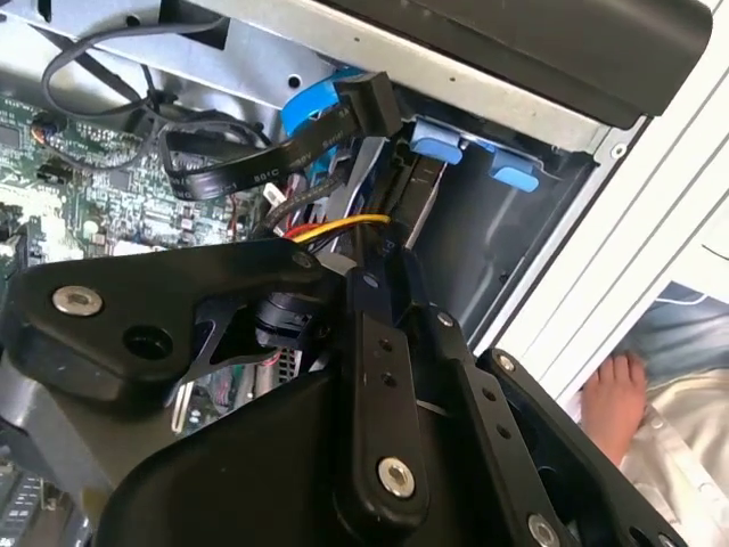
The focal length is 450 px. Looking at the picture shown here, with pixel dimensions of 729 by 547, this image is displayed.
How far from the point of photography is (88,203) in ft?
0.925

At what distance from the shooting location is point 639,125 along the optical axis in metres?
0.139

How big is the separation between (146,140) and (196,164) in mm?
30

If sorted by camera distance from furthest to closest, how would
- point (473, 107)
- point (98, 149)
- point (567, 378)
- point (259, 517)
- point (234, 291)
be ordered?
1. point (567, 378)
2. point (98, 149)
3. point (473, 107)
4. point (234, 291)
5. point (259, 517)

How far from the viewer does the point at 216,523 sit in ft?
0.181

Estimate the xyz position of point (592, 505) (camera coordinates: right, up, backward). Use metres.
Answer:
(0.042, -0.043, -0.081)

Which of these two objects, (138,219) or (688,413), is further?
(688,413)

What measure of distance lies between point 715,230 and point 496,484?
2.029 ft

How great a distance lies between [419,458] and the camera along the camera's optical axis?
0.069m

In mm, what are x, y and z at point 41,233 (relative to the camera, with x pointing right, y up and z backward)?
(-209, 26, -289)

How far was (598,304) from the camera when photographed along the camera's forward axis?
433mm

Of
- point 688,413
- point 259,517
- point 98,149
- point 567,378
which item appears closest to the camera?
point 259,517

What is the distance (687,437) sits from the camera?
690 mm

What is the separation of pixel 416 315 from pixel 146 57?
145mm

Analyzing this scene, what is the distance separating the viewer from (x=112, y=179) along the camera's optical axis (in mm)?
275

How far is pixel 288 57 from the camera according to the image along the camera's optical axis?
0.178 meters

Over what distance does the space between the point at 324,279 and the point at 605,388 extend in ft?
2.481

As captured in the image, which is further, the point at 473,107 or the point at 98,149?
the point at 98,149

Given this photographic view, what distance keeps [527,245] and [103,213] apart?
10.16 inches

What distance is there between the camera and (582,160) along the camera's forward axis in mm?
151

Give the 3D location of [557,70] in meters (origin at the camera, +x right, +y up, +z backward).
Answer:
(0.054, 0.056, -0.124)

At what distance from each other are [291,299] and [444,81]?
0.073m

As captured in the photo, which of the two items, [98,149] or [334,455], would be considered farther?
[98,149]
